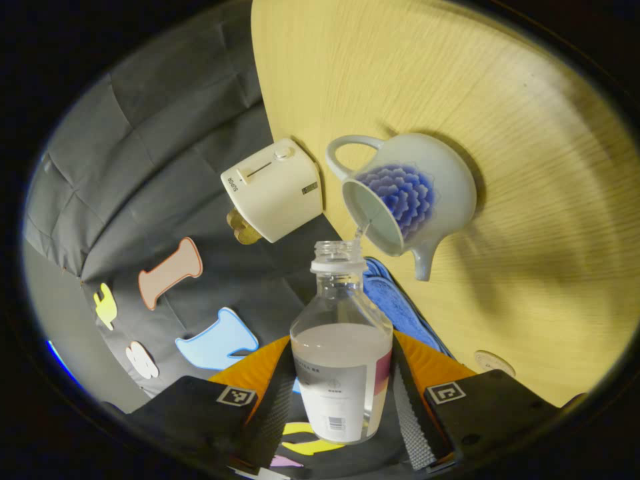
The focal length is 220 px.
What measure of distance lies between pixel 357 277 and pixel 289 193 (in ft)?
0.917

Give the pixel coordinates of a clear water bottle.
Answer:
(343, 373)

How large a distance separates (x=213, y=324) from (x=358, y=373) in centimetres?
59.5

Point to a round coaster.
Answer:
(495, 363)

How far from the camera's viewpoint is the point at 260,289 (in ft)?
1.834

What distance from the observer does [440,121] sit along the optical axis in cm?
10.7

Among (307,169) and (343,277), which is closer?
(343,277)

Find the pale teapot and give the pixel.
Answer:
(409, 193)

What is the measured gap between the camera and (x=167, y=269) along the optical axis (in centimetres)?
58.2

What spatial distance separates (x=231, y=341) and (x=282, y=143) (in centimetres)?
59.5

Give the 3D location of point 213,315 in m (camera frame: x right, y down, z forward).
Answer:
(-0.322, 0.250, 0.540)

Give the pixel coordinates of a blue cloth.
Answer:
(396, 303)

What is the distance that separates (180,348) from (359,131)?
811 mm

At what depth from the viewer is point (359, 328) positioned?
101 mm

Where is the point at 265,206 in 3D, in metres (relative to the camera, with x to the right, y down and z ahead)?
(-0.093, -0.065, 0.351)

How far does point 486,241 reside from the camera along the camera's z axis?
0.138m

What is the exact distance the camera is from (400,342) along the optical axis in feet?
0.367

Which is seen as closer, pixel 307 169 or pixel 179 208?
pixel 307 169

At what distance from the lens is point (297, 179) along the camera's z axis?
0.349m

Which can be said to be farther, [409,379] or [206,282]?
[206,282]

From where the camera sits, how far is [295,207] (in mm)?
409
